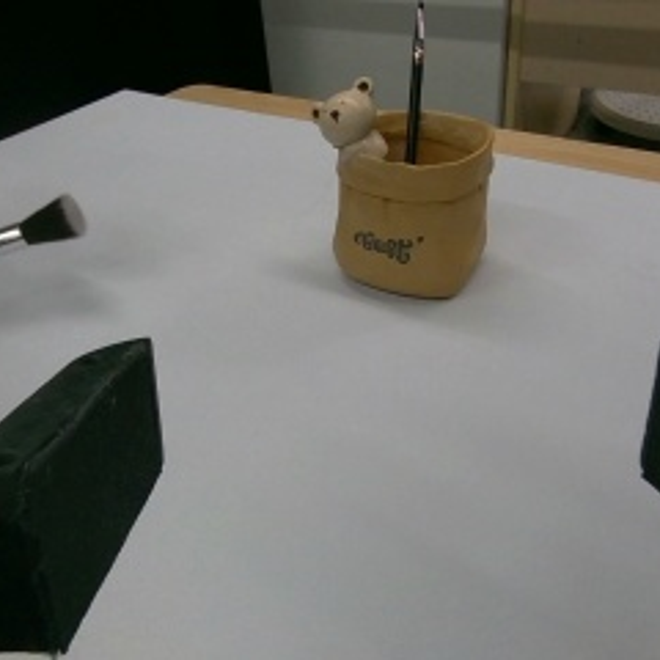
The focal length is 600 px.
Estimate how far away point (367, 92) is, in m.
0.278
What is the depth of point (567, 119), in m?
1.869
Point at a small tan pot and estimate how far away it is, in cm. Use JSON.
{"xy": [411, 207], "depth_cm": 28.3}
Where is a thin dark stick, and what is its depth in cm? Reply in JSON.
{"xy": [416, 116], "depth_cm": 31.5}
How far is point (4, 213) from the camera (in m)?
0.448
